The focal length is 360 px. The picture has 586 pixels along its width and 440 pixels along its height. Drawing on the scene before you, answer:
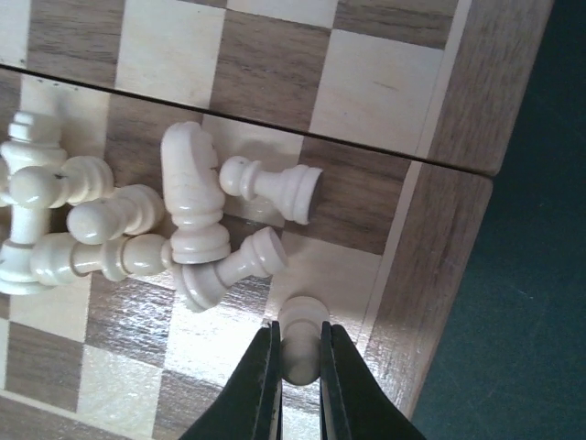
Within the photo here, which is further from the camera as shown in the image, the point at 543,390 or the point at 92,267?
the point at 543,390

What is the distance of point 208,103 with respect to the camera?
10.6cm

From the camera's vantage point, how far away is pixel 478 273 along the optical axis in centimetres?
12.8

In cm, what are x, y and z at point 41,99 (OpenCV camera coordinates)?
(-7.9, -3.9, 11.3)

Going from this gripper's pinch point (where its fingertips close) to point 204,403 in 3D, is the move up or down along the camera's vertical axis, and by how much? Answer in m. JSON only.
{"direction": "down", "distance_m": 0.031}

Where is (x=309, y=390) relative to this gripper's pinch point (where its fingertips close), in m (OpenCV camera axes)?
(0.004, 0.023, 0.023)

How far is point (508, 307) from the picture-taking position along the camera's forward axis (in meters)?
0.129

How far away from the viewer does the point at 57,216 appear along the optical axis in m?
0.115

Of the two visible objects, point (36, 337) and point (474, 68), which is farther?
point (36, 337)

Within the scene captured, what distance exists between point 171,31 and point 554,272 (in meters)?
0.148

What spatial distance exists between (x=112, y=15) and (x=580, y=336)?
188mm

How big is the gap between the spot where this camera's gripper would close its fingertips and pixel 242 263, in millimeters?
27

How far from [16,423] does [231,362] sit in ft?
0.308

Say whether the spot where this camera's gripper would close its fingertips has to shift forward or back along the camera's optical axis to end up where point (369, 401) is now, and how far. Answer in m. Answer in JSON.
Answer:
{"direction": "back", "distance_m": 0.038}

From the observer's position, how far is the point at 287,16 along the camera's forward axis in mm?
99

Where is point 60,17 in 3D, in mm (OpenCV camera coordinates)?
(-69, -62, 107)

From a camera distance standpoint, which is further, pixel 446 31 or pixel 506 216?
pixel 506 216

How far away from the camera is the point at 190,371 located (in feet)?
0.404

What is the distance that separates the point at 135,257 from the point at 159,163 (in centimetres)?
2.9

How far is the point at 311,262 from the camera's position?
0.110 m

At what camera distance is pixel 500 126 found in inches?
3.78

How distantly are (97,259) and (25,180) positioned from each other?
0.098 feet

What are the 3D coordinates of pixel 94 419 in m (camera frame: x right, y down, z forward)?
(-0.073, 0.074, 0.133)

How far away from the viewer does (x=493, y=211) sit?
0.124 metres

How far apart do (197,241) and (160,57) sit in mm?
56
